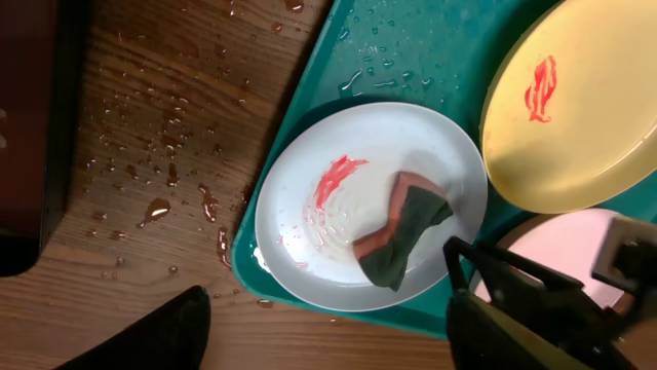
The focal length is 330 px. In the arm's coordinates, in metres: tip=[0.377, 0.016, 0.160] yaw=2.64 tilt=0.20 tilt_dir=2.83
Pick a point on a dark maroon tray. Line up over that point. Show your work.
Dark maroon tray: pixel (25, 134)
Where the gripper would land: (287, 148)
Error right in the image ≈ -0.162 m
Error up in the image ≈ 0.013 m
Image right, in the arm's axes = (cos(yaw), sin(yaw)) = (cos(2.64), sin(2.64)) = (-0.877, 0.481)
Image up, in the arm's axes = (-sin(yaw), cos(yaw)) = (-0.481, -0.877)
Move = error right * image right + error up * image up = -0.162 * (-0.877, 0.481) + 0.013 * (-0.481, -0.877) = (0.136, -0.089) m
Target = tip + move = (0.377, 0.016) + (0.136, -0.089) = (0.513, -0.073) m
Length of the move = sqrt(0.136^2 + (-0.089)^2) = 0.163 m
Lined up to begin with (within 0.02 m)? 0.163 >= 0.02, so no
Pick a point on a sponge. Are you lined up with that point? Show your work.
Sponge: pixel (403, 228)
Where the gripper would land: (287, 148)
Error right in the image ≈ 0.088 m
Error up in the image ≈ -0.066 m
Image right, in the arm's axes = (cos(yaw), sin(yaw)) = (cos(2.64), sin(2.64)) = (-0.877, 0.481)
Image up, in the arm's axes = (-sin(yaw), cos(yaw)) = (-0.481, -0.877)
Move = error right * image right + error up * image up = 0.088 * (-0.877, 0.481) + (-0.066) * (-0.481, -0.877) = (-0.045, 0.100) m
Target = tip + move = (0.377, 0.016) + (-0.045, 0.100) = (0.332, 0.116) m
Length of the move = sqrt((-0.045)^2 + 0.100^2) = 0.110 m
Lined up (within 0.02 m)? 0.110 >= 0.02, so no
